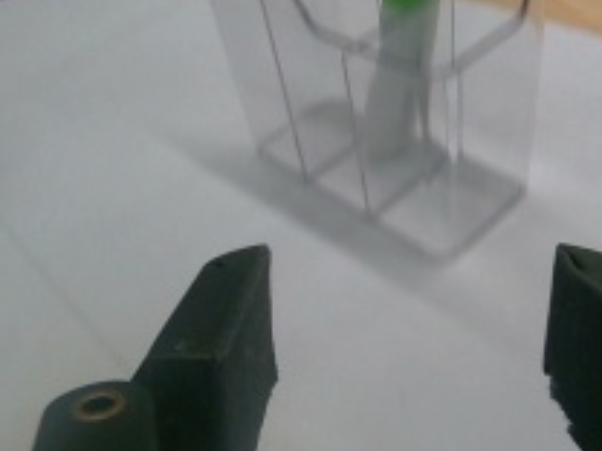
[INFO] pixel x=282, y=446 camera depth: 8 in.
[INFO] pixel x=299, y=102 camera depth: 11 in.
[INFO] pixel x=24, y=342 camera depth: 10 in.
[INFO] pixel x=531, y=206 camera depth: 10 in.
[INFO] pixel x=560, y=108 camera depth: 12 in.
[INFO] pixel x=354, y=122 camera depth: 10 in.
